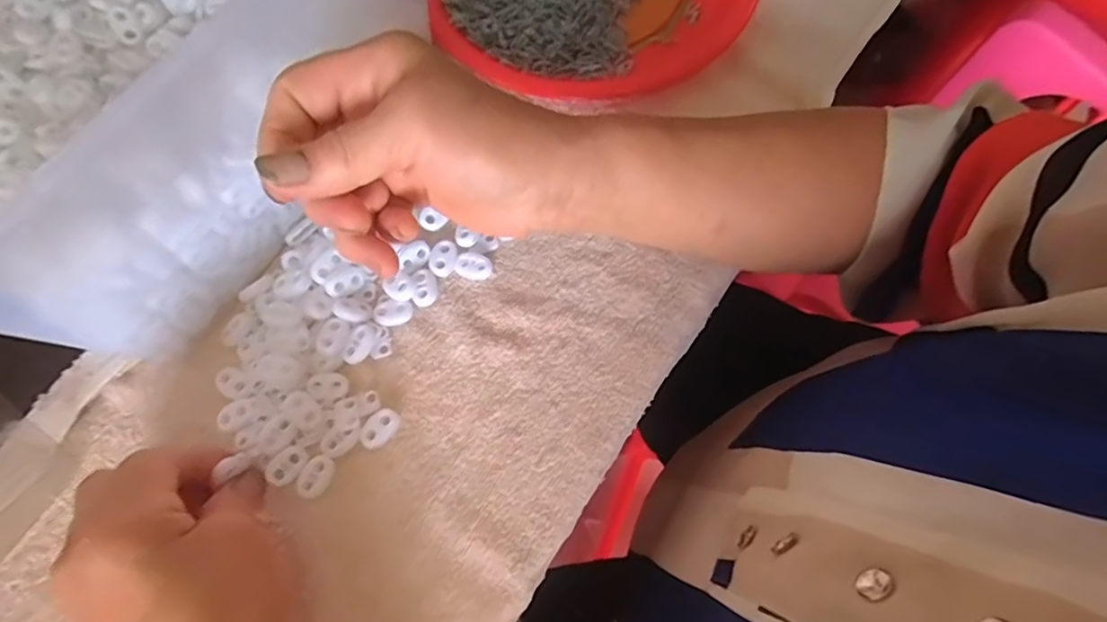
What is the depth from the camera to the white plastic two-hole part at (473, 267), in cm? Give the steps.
Edge pixels: (454, 267), (493, 266)
Physical size across the line of sight ≈ 2.2 cm
Size in the image = √((493 − 454)² + (267 − 266)²) = 39 px
Focal length ≈ 570 px
Depth = focal length × physical size / size in the image = 570 × 2.2 / 39 = 32.2 cm
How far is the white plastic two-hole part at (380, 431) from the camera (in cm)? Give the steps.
Edge pixels: (362, 445), (395, 412)
Physical size across the line of sight ≈ 2.5 cm
Size in the image = √((395 − 362)² + (445 − 412)²) = 47 px
Depth = focal length × physical size / size in the image = 570 × 2.5 / 47 = 30.3 cm
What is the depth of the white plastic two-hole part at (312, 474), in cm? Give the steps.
Edge pixels: (330, 457), (301, 496)
Physical size across the line of sight ≈ 2.5 cm
Size in the image = √((330 − 301)² + (496 − 457)²) = 49 px
Depth = focal length × physical size / size in the image = 570 × 2.5 / 49 = 29.1 cm
